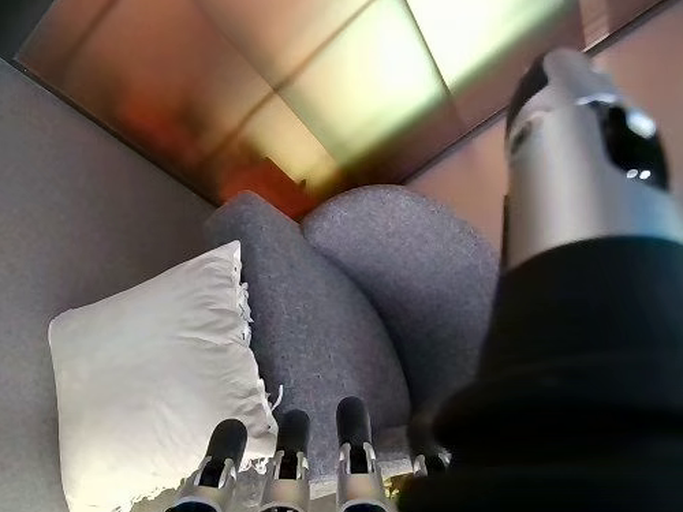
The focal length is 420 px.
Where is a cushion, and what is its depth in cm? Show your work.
Pixel: (153, 362)
Opposite edges: (58, 433), (251, 352)
Size in the image = √((251 - 58)² + (433 - 352)²) = 209 px
Physical size ≈ 34.6 cm
Distance from the camera = focal length · physical size / size in the image = 420 · 34.6 / 209 = 69.5 cm
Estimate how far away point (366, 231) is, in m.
1.096
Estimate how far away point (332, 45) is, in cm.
122.9
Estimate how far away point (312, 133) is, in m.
1.450
